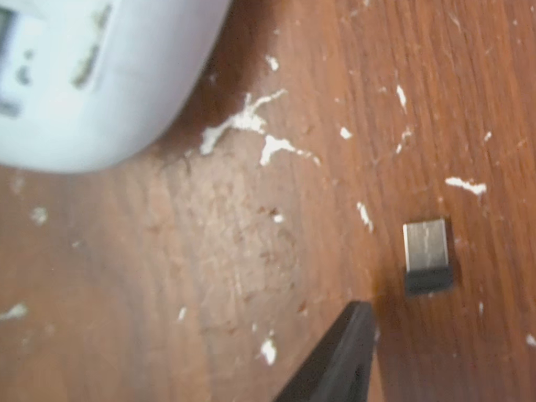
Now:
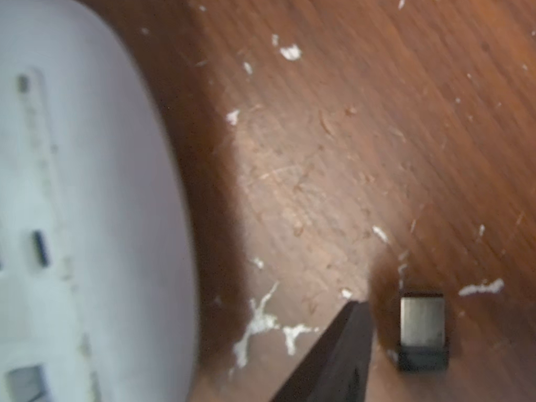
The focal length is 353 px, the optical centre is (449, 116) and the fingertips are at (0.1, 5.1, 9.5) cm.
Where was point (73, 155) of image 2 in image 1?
out of view
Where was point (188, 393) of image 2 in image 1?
[158, 136]
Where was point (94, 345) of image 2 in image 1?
[113, 21]
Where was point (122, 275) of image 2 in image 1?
out of view
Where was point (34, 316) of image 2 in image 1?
out of view
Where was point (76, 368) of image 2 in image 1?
[79, 34]
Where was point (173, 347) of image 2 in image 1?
[176, 77]
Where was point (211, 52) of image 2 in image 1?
out of view
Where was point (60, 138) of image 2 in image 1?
out of view
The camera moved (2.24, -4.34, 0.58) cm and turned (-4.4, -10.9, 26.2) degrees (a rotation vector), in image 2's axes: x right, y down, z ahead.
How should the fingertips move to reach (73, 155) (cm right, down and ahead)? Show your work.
In image 1: out of view, so can't triangulate
Estimated depth ≈ 7.7 cm
Right of the camera = (x - centre x) · depth / focal length = (73 - 449) · 7.7 / 353 = -8.2 cm
Down from the camera = (y - centre y) · depth / focal length = (155 - 116) · 7.7 / 353 = 0.9 cm
From the fingertips = (right, down, depth) - fingertips = (-8.2, 0.9, 7.7) - (0.1, 5.1, 9.5) = (-8.3, -4.2, -1.8) cm
Between the fingers? no
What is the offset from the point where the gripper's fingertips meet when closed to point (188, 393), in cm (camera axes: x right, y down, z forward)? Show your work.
In image 1: (158, 136)
Lens distortion: small, but non-square pixels can throw off triangulation
Estimated depth ≈ 9.1 cm
Right of the camera ≈ -6.8 cm
Down from the camera ≈ 6.7 cm
From the fingertips = (right, down, depth) - fingertips = (-6.8, 6.7, 9.1) - (0.1, 5.1, 9.5) = (-6.9, 1.6, -0.4) cm
Between the fingers? no
